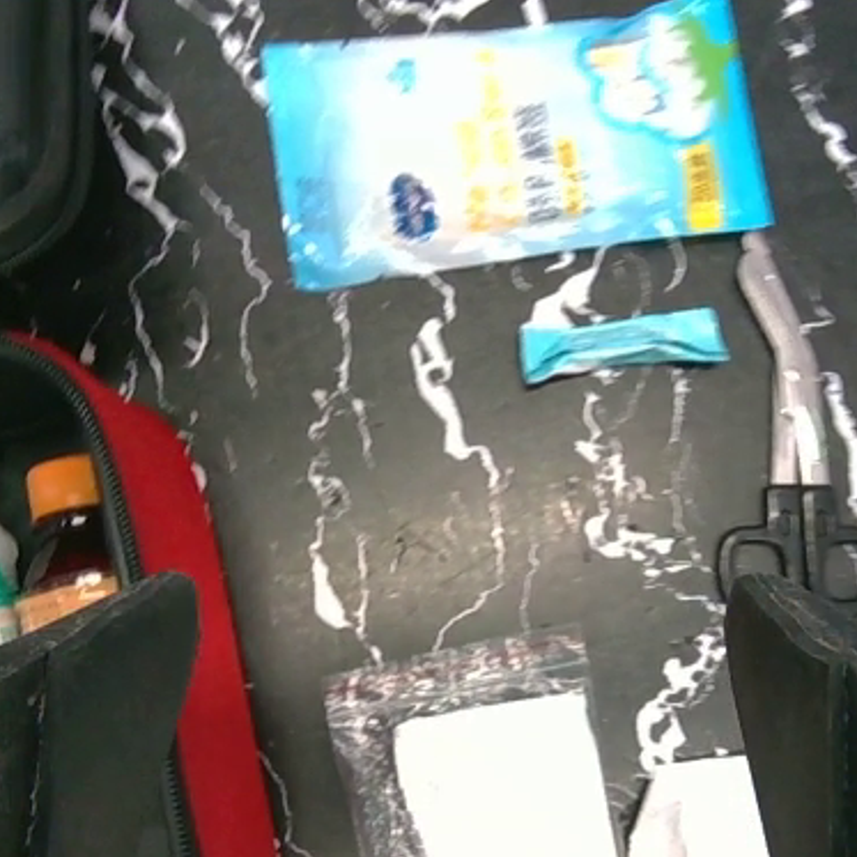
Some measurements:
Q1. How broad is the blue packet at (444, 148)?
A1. 8.4 cm

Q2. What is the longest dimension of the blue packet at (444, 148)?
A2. 17.8 cm

